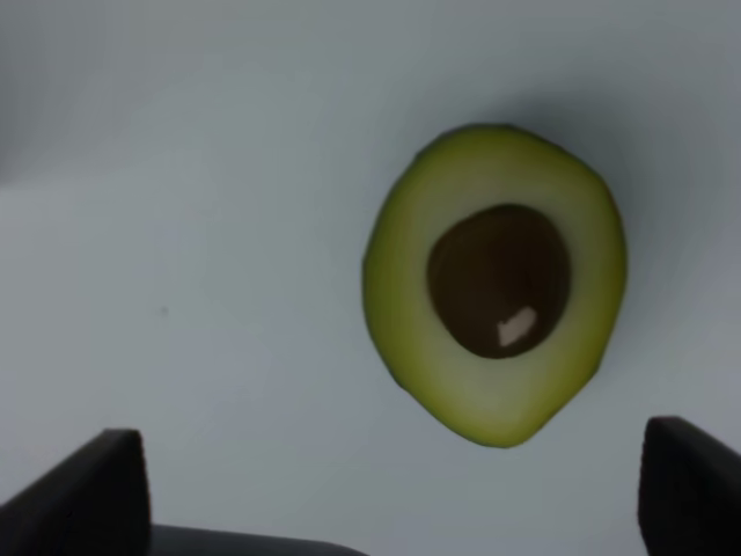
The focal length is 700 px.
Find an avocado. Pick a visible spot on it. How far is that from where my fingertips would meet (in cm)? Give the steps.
Where the fingertips would meet: pixel (395, 461), depth ≈ 12.0 cm
Avocado: pixel (494, 266), depth ≈ 17.2 cm
Ahead = object depth − fingertip depth = 17.2 − 12.0 = 5.2 cm
Right of the fingertips ≈ 2.7 cm
Down from the fingertips ≈ -3.5 cm
Distance = √(ahead² + right² + down²) = √(5.2² + 2.7² + (-3.5)²) = 6.8 cm
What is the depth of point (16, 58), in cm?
24.7
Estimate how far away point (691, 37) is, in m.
0.19
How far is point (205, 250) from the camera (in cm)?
25.1
